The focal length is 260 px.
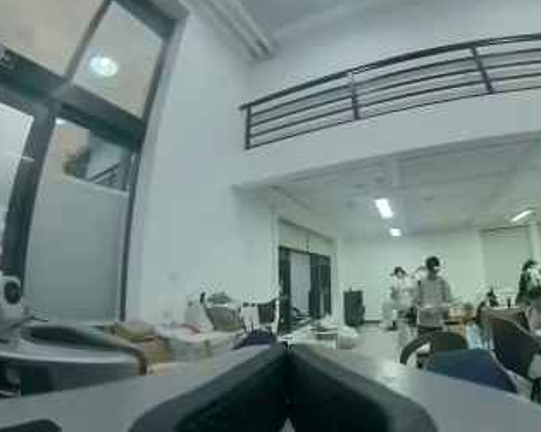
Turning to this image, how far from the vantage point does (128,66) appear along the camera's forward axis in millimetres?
2847

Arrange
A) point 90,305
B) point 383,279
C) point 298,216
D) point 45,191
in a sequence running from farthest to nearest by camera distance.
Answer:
point 383,279, point 298,216, point 90,305, point 45,191

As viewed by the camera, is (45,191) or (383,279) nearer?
(45,191)

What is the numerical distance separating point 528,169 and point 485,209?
236.4cm

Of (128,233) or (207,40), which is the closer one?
(128,233)

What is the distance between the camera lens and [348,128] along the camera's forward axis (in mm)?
3062

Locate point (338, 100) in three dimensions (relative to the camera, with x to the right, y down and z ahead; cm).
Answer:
(91.3, -157.2, 329.5)

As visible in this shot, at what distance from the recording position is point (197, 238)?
3.152 m

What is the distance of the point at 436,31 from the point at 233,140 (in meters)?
3.523

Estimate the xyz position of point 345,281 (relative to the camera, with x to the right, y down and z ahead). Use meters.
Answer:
(2.448, 2.166, 8.249)

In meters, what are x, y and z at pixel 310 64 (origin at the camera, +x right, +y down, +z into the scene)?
(0.640, -2.487, 3.881)

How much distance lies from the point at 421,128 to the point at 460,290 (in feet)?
21.591

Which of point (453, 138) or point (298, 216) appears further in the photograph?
point (298, 216)

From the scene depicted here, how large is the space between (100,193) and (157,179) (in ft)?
2.031

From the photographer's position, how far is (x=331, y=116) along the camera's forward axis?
134.63 inches

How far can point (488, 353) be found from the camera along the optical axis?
0.924 metres

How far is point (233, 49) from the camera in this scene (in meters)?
4.203

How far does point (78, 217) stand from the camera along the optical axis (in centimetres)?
227.3

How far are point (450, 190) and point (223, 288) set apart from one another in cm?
433.6

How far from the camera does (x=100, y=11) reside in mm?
2449

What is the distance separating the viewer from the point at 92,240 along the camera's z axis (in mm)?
2372

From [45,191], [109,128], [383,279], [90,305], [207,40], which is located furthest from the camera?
[383,279]

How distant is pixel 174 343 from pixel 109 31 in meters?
3.639
